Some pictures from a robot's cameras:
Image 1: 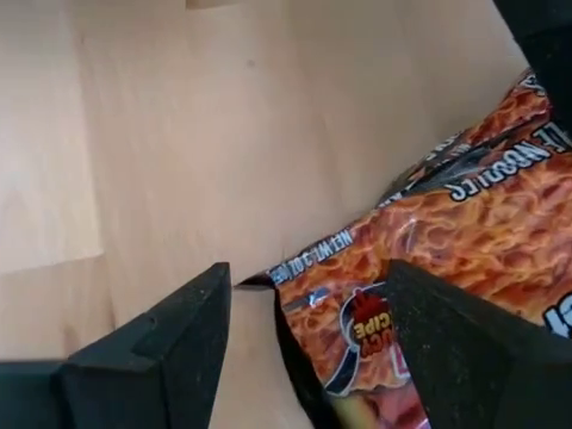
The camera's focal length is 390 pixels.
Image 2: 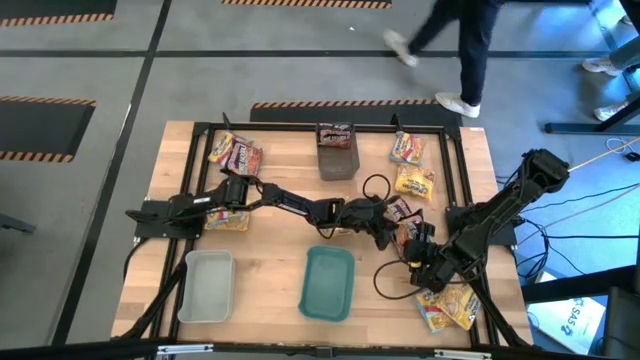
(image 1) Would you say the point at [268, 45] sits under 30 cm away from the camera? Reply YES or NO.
YES

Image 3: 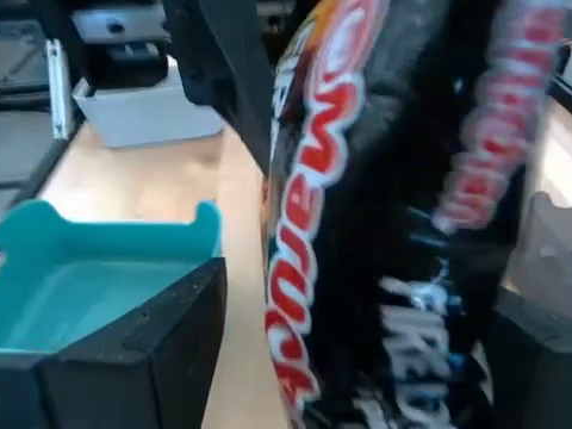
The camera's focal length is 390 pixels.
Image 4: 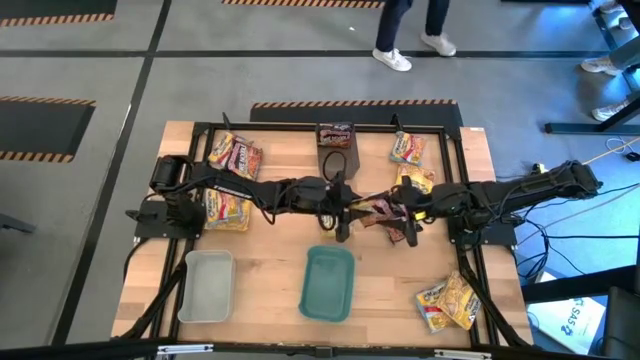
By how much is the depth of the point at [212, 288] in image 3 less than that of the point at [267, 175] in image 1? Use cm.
6.8 cm

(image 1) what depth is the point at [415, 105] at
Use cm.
about 16.8 cm

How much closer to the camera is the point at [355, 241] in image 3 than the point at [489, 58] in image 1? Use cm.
10.8 cm

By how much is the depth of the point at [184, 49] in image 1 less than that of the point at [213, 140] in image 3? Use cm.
38.6 cm

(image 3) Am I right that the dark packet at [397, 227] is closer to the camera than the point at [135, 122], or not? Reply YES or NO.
YES

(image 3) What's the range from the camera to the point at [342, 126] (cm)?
about 6.9 cm

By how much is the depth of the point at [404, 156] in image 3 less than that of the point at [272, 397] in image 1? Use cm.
7.3 cm

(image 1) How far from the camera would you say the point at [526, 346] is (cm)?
about 6.3 cm

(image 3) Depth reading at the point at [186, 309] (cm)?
about 7.4 cm

